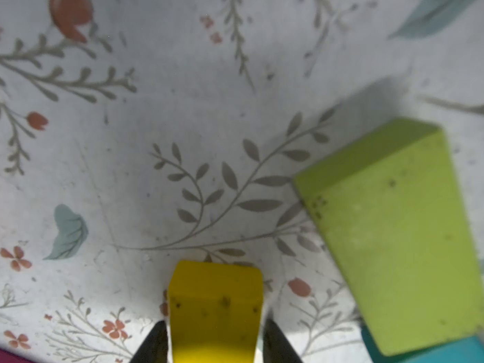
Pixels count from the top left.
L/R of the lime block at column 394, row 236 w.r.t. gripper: Right
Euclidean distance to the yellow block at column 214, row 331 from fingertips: 2.2 centimetres
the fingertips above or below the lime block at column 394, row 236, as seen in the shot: Below
